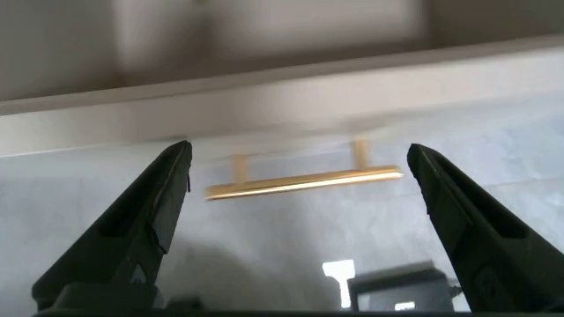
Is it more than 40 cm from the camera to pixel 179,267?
No
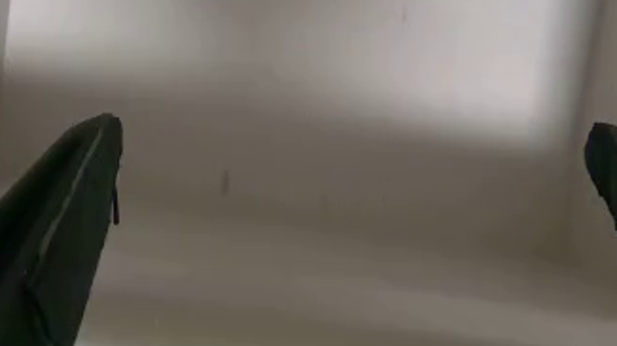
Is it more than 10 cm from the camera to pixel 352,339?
Yes
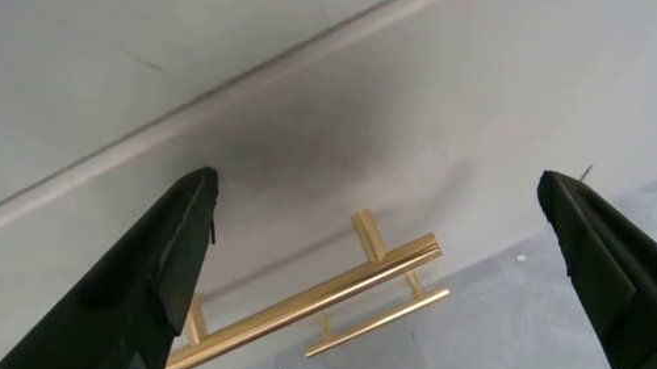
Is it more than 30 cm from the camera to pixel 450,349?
Yes
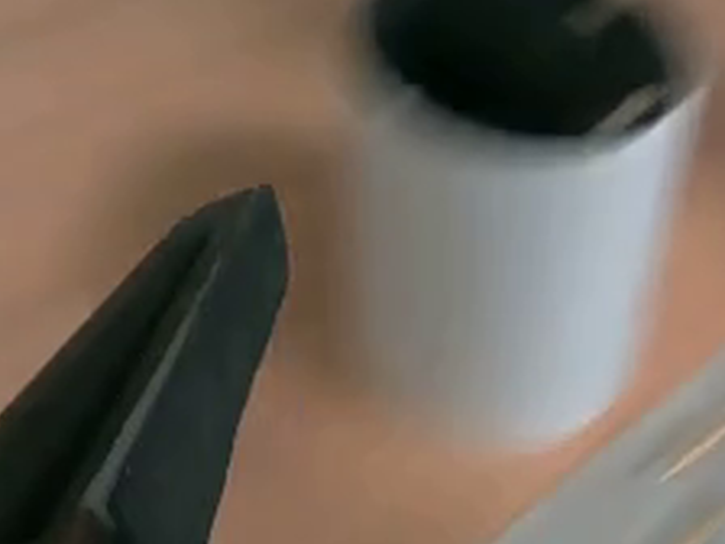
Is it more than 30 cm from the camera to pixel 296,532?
Yes
